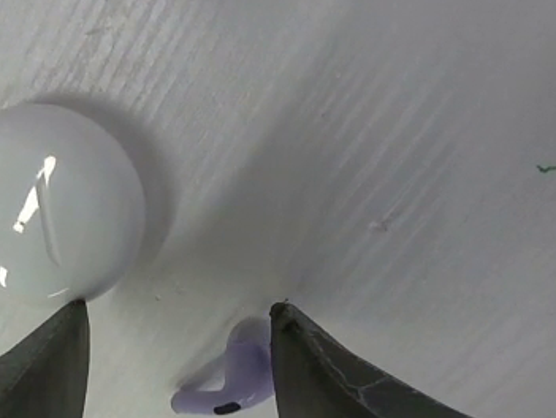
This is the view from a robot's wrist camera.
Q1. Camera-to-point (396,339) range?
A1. 6.1 in.

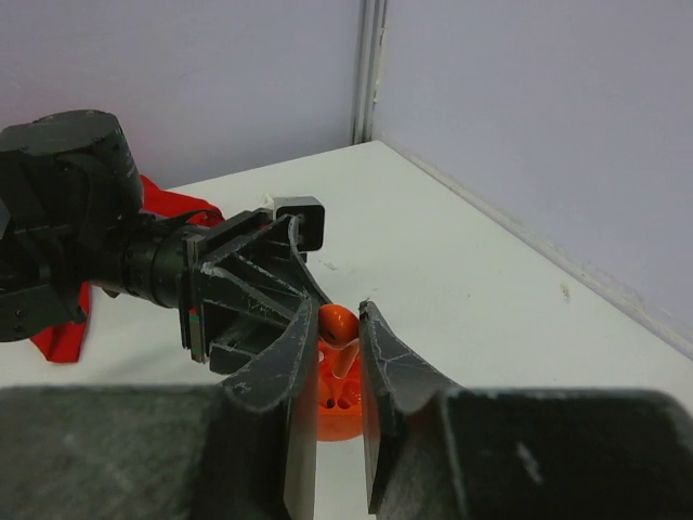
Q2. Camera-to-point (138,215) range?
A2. 10.7 in.

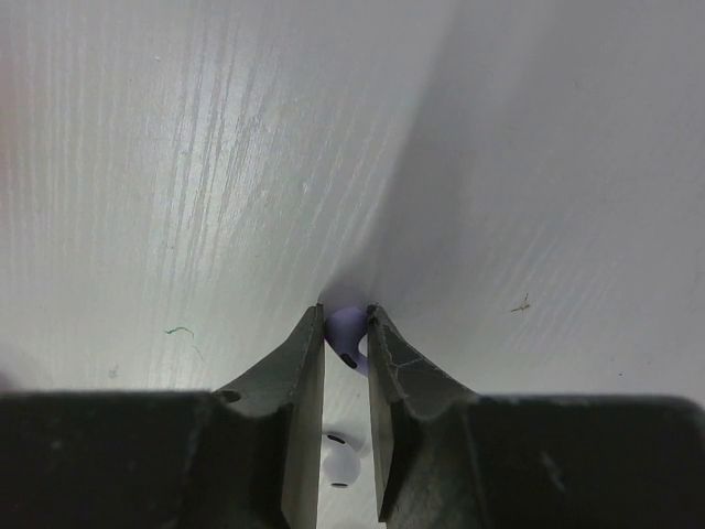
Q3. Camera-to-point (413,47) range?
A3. 4.5 in.

